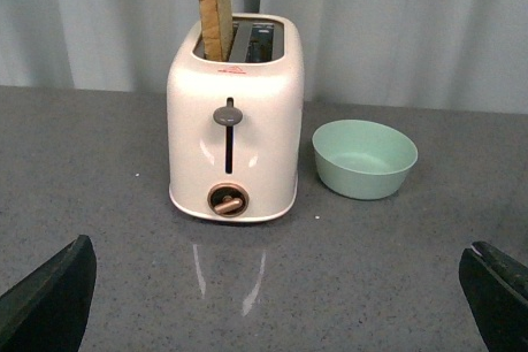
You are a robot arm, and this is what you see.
In the left-right direction, the toaster @ (235, 111) is displaced from the claw by 7 mm to the left.
The along-axis distance from the fingertips to the toaster @ (235, 111) works out to 265 mm.
